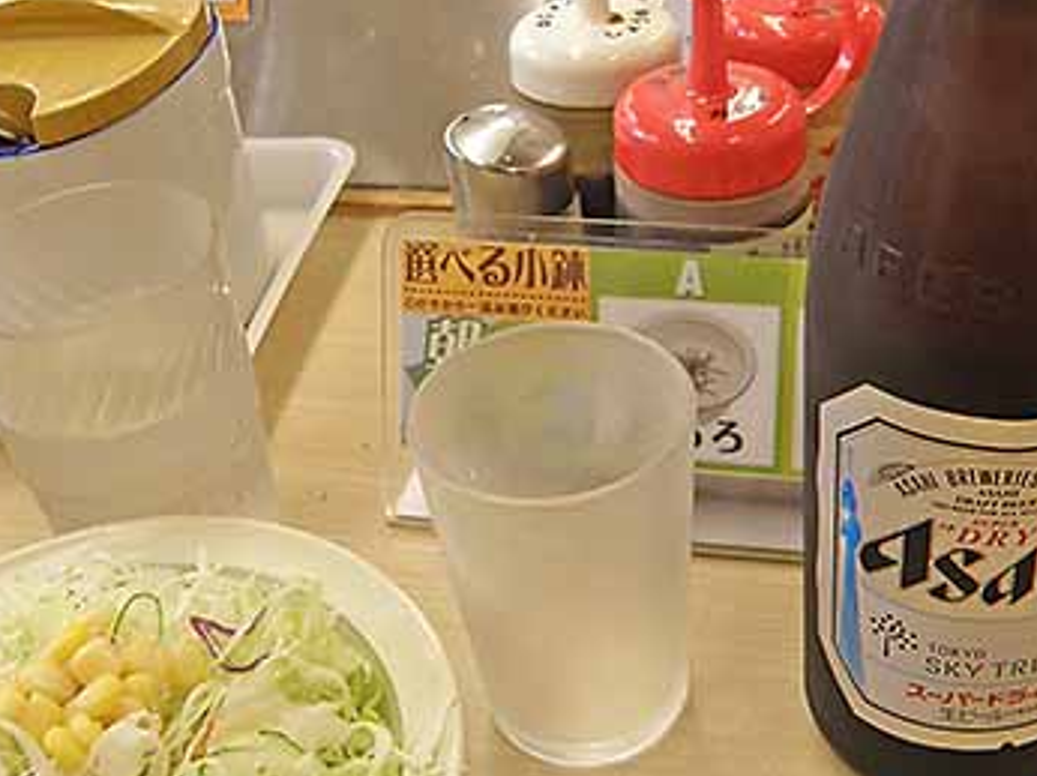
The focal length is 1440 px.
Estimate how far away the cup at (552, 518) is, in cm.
34.0
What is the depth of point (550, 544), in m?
0.308
